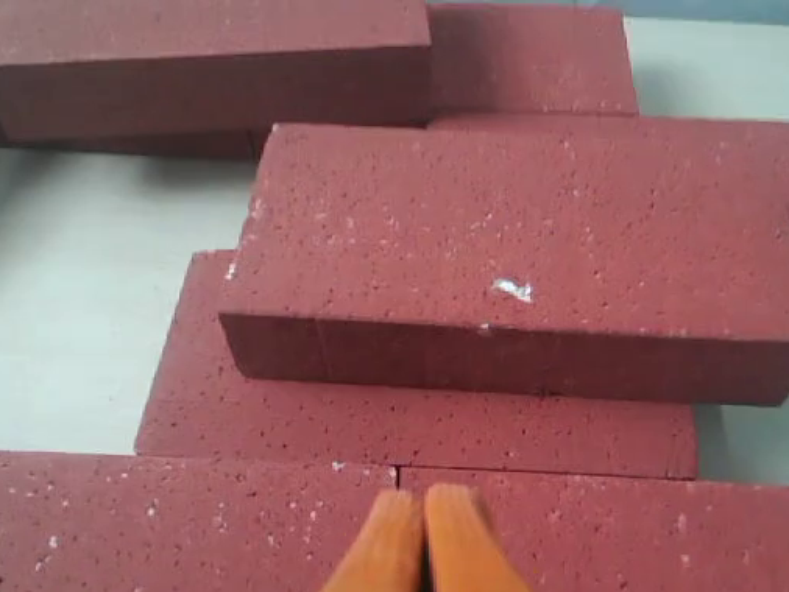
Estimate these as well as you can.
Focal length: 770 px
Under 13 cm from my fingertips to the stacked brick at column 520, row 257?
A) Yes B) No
B) No
